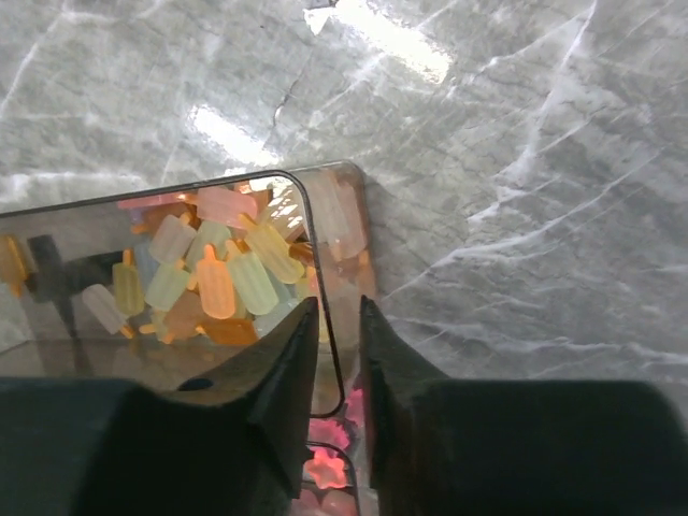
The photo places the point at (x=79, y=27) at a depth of 19 centimetres.
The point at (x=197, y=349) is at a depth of 20 centimetres.
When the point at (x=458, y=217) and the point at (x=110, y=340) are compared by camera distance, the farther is the point at (x=110, y=340).
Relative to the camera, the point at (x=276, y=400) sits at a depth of 8 centimetres.
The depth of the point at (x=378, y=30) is 15 centimetres.
